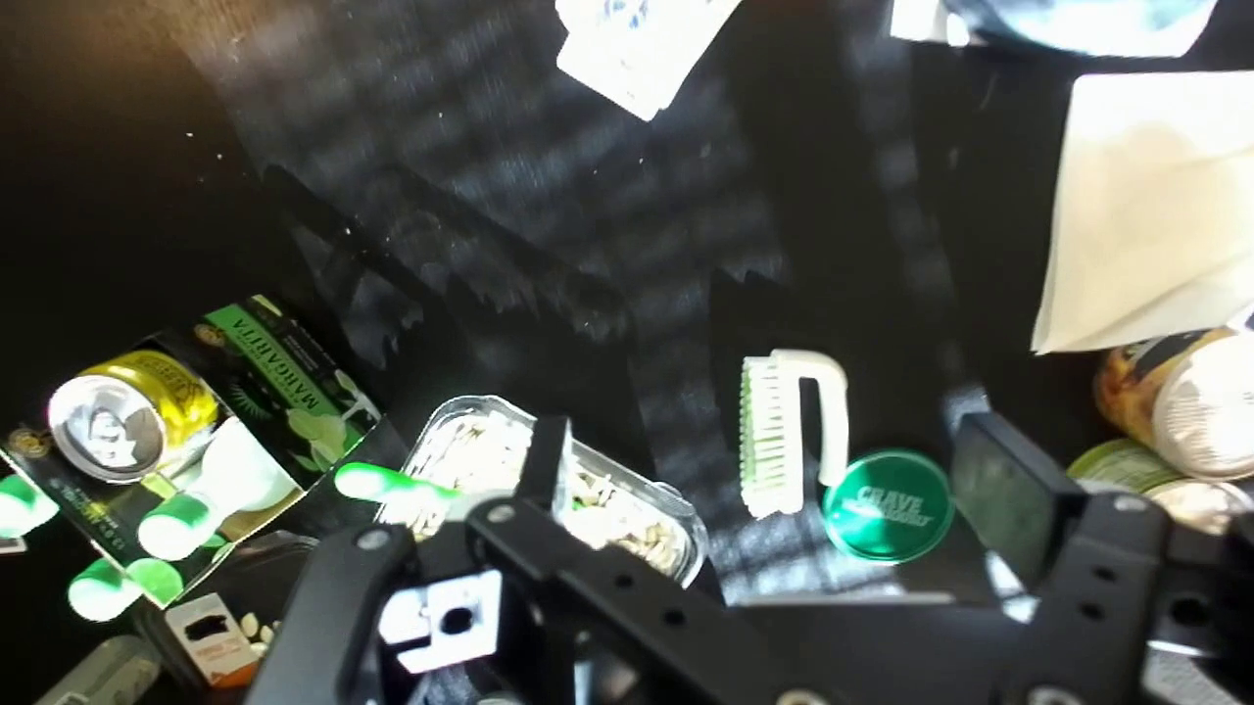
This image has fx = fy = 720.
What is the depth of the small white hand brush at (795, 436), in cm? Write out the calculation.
Actual span ≈ 10.1 cm
Edges: (795, 350), (795, 512)
Span in pixels = 512 − 350 = 162 px
Distance from the camera = focal length × actual span ÷ span in pixels = 720 × 10.1 ÷ 162 = 44.9 cm
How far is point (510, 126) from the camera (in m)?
0.426
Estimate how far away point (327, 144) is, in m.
0.435
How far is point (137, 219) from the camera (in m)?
0.456
